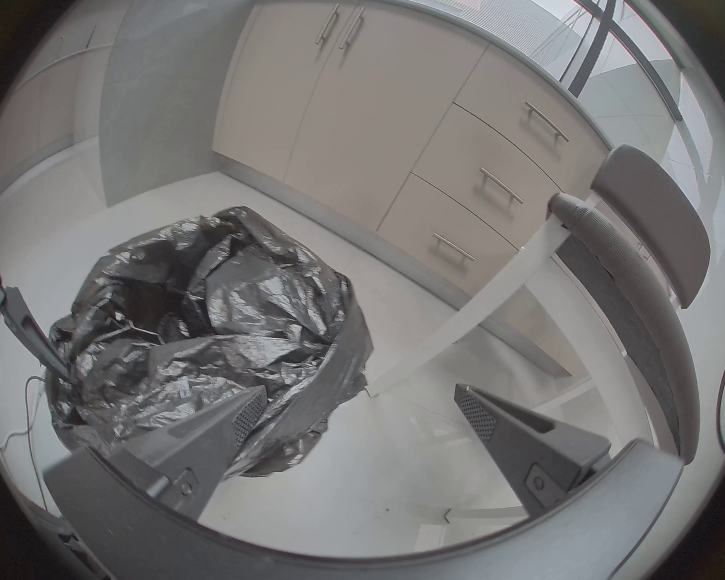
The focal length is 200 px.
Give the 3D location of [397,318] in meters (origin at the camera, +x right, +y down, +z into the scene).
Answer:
(0.103, 0.085, 0.584)

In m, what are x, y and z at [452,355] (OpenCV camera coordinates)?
(0.280, 0.203, 0.580)

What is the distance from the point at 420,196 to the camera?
0.534m

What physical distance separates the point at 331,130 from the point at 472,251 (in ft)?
1.847

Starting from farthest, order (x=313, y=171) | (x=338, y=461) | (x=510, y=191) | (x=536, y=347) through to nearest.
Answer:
(x=536, y=347) → (x=313, y=171) → (x=510, y=191) → (x=338, y=461)

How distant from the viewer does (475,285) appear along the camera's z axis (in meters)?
0.630

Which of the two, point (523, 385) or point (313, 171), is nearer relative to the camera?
point (313, 171)

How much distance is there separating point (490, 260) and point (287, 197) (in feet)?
2.506

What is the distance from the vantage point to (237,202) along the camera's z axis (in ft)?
2.062

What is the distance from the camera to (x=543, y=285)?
0.156 metres

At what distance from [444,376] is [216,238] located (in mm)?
585

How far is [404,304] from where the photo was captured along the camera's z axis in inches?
25.42

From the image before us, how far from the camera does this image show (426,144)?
44.7 centimetres

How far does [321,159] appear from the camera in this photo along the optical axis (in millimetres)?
550

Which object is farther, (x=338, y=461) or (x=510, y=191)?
(x=510, y=191)

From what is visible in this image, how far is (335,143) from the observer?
0.509 meters

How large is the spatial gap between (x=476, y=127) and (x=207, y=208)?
833mm

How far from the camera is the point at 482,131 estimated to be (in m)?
0.379

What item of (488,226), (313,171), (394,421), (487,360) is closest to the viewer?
(394,421)

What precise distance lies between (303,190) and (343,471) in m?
0.760

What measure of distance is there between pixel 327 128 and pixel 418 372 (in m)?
0.728

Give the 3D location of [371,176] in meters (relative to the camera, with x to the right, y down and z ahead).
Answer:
(0.027, -0.333, 0.542)

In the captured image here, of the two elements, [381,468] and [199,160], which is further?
[199,160]
